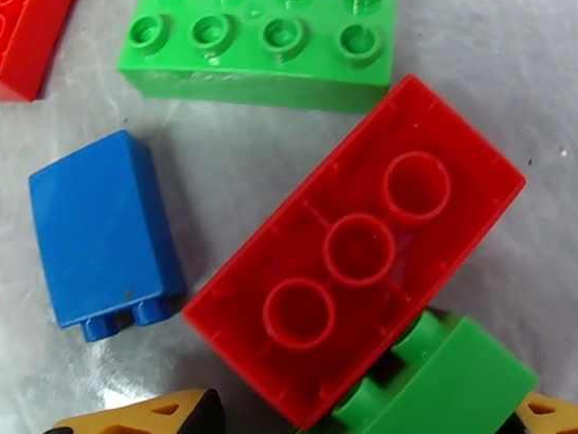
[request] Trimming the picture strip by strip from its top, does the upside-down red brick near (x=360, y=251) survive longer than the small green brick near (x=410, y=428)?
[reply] No
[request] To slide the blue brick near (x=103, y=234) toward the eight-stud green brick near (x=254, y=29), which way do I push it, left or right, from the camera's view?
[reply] Right
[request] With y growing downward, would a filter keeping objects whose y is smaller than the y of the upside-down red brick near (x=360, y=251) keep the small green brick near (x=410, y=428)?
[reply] No
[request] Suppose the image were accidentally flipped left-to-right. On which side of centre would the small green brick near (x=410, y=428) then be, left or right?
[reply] Left
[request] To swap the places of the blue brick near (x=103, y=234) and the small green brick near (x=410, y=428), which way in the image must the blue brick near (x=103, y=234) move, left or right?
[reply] Right
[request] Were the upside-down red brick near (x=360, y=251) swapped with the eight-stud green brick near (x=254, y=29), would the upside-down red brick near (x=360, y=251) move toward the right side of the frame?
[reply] No
